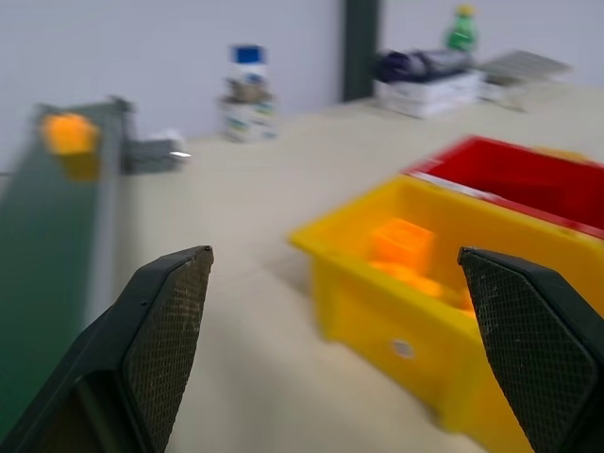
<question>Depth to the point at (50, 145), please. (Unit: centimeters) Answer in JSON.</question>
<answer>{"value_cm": 41.6}</answer>
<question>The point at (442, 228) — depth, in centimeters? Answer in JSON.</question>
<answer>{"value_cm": 26.9}</answer>
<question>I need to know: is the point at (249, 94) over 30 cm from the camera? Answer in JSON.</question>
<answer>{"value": true}</answer>
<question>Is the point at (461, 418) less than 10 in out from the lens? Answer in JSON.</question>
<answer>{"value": true}</answer>
